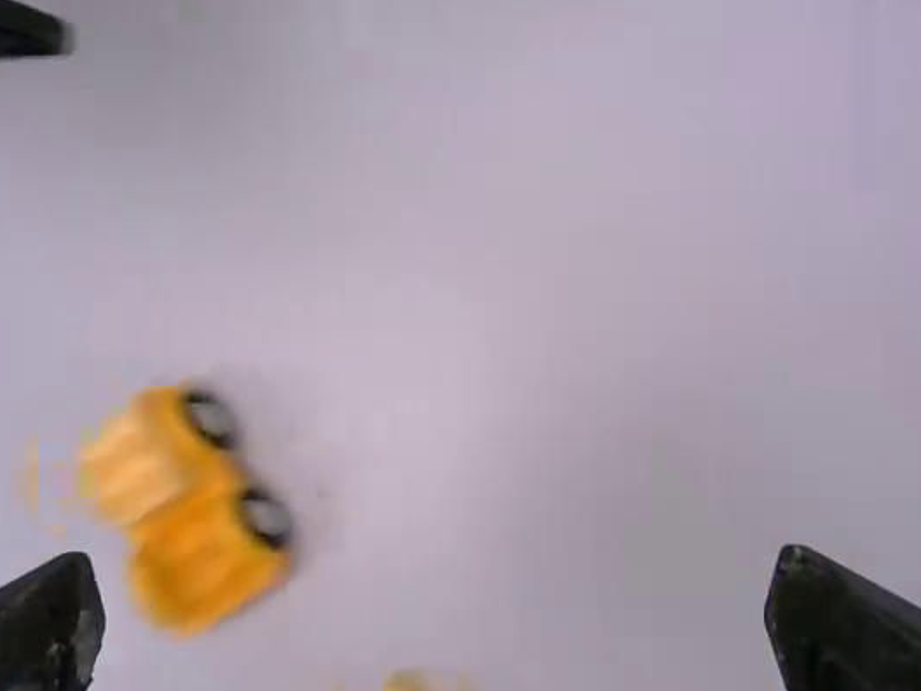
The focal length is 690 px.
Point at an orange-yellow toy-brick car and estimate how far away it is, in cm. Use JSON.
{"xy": [163, 477], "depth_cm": 26.4}
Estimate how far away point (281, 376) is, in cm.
29.9
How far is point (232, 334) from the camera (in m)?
0.308
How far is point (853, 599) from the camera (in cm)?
7.6
